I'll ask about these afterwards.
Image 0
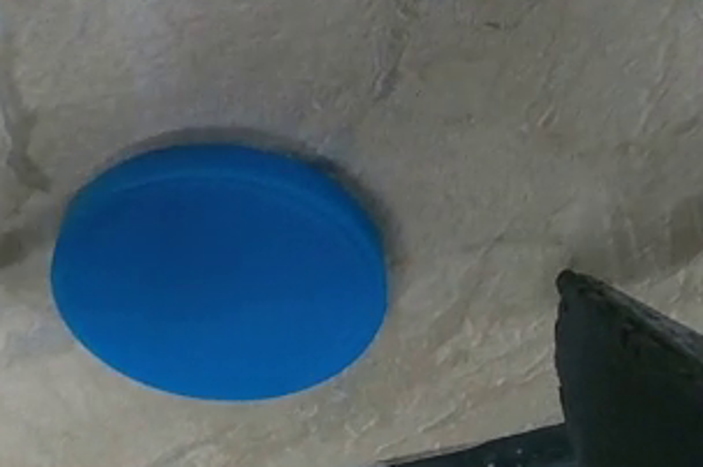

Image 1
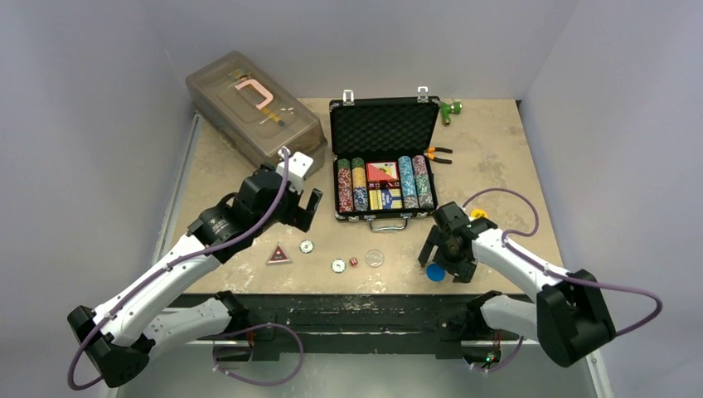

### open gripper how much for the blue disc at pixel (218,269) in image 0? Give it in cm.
5 centimetres

